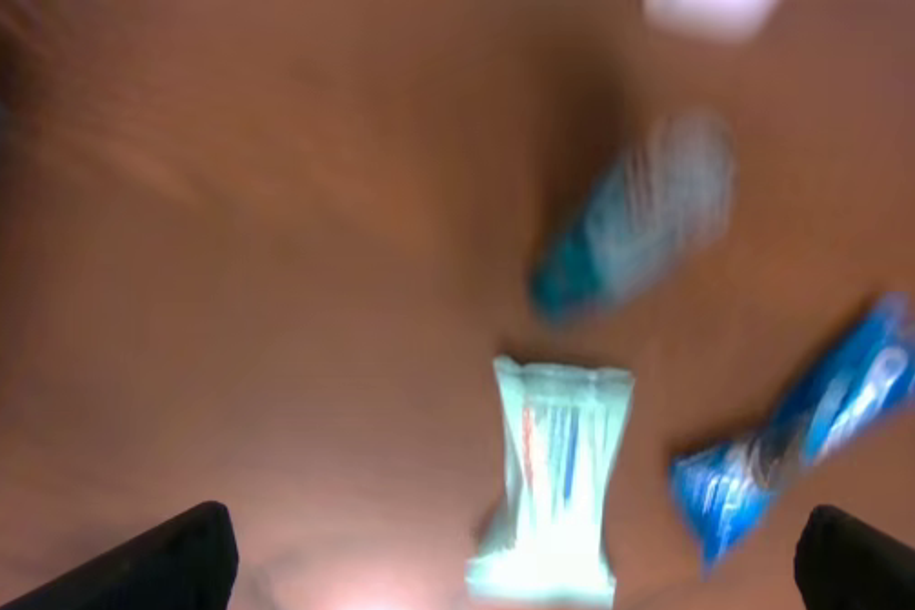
To center on the blue packet at <881, 366>, the arm must translate right.
To be level with the blue packet at <881, 366>, the gripper must still advance 25.3 centimeters.
